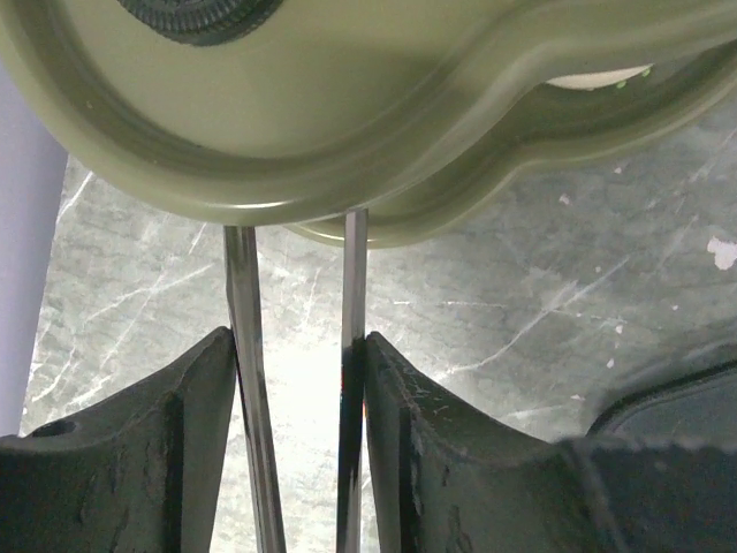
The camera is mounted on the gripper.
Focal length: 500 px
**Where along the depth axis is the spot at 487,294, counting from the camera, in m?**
0.234 metres.

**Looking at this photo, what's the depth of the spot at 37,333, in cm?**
29.8 centimetres.

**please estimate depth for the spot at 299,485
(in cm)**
27.1 centimetres.

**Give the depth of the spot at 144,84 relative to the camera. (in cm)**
11.3 centimetres.

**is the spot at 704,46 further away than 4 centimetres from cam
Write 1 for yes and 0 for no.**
1

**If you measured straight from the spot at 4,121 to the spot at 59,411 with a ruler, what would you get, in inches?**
7.1 inches.

